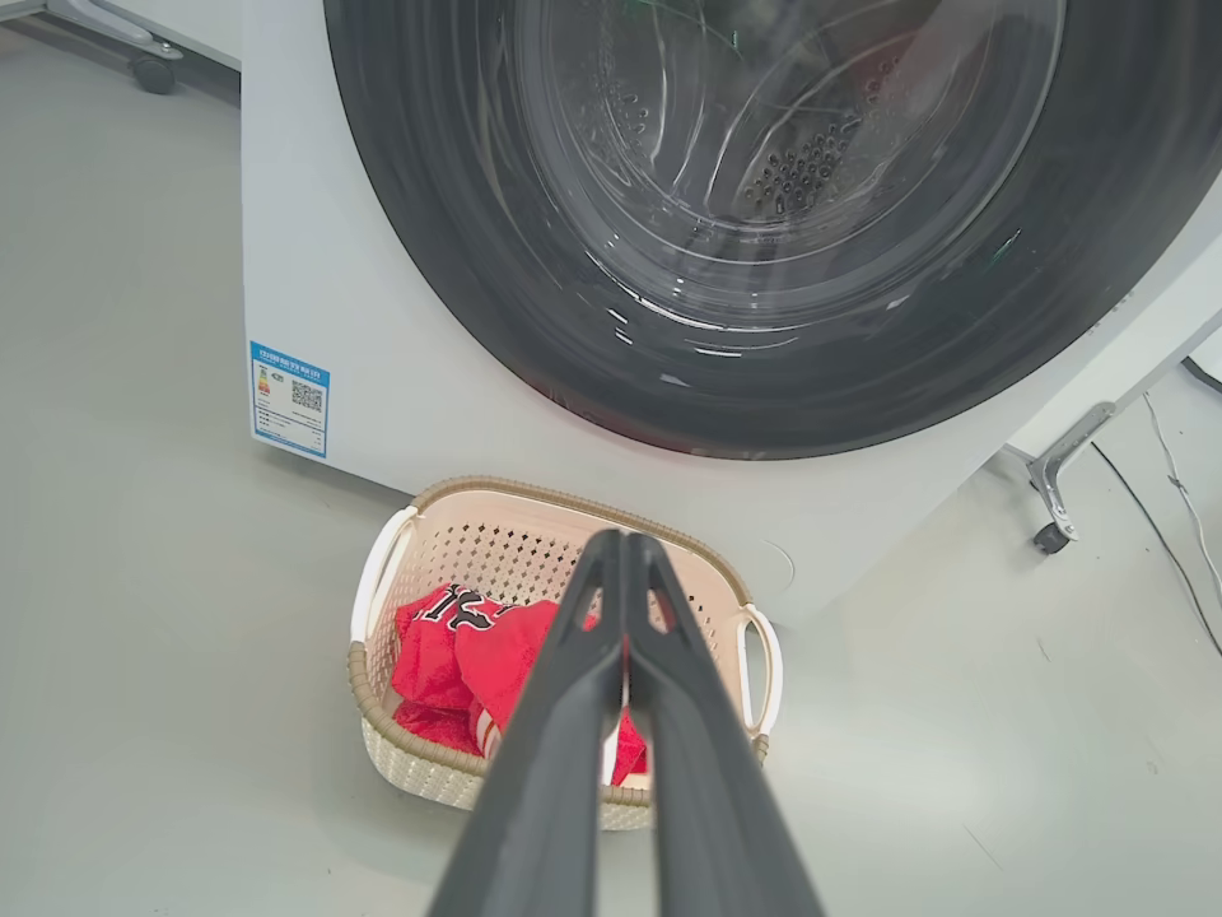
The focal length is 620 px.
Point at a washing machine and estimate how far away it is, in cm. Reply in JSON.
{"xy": [695, 252], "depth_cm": 43.9}
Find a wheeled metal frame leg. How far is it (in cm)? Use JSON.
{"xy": [1058, 533], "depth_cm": 104.8}
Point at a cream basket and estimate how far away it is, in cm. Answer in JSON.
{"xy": [491, 533], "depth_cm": 50.1}
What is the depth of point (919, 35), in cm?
33.6
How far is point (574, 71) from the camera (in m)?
0.371
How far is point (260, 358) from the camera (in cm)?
49.6
